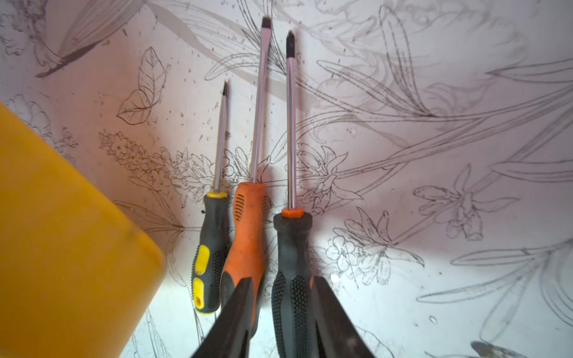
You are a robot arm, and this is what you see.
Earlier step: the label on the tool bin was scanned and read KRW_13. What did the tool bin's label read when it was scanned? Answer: KRW_13
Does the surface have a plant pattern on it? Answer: Yes, it does.
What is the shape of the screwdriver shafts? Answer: Long, thin and straight
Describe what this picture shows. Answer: Several screwdrivers lie side by side on a pale surface printed with line-drawn flowers and leaves, with a plain yellow object at the left edge and dark gripper fingers at the bottom.
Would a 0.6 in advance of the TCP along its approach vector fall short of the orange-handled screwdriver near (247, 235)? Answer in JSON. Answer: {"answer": true}
